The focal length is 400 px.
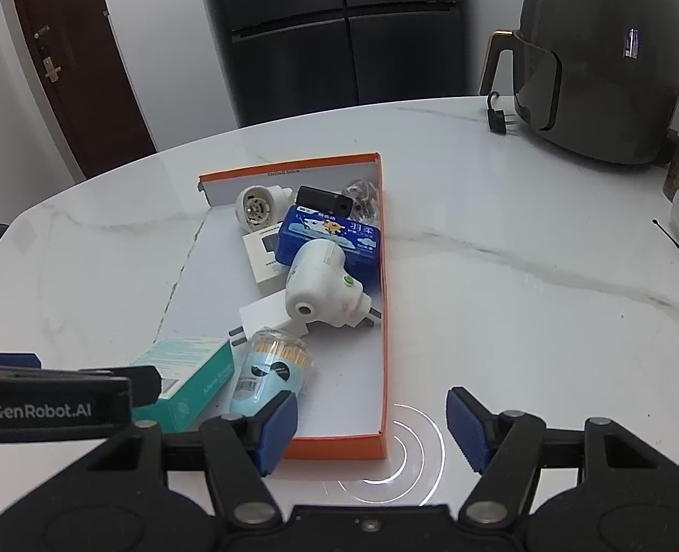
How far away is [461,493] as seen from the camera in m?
0.226

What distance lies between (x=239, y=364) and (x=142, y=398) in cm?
16.0

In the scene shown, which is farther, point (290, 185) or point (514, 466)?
point (290, 185)

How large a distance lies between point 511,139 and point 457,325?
0.359 metres

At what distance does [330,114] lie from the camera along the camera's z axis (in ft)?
2.194

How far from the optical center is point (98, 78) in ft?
6.098

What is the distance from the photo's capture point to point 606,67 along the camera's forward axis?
0.360m

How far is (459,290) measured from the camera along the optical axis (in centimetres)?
34.9

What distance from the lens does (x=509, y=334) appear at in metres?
0.307

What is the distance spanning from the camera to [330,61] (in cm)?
127.3

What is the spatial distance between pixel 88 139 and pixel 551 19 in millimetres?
2660

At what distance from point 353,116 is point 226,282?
0.398 meters

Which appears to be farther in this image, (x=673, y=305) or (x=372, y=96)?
(x=372, y=96)

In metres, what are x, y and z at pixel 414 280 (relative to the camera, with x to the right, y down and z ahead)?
(0.070, 0.004, 0.366)

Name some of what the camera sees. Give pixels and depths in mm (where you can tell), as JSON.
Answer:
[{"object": "dark air fryer", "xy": [603, 62], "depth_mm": 359}, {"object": "light-blue toothpick jar", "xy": [269, 370], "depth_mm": 265}, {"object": "teal carton", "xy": [193, 381], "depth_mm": 256}, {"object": "orange-rimmed shallow box", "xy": [383, 301]}]

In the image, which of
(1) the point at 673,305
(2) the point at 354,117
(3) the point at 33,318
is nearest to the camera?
(1) the point at 673,305

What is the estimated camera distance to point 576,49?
37.3cm

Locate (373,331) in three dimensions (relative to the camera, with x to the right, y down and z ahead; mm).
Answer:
(28, 46, 330)
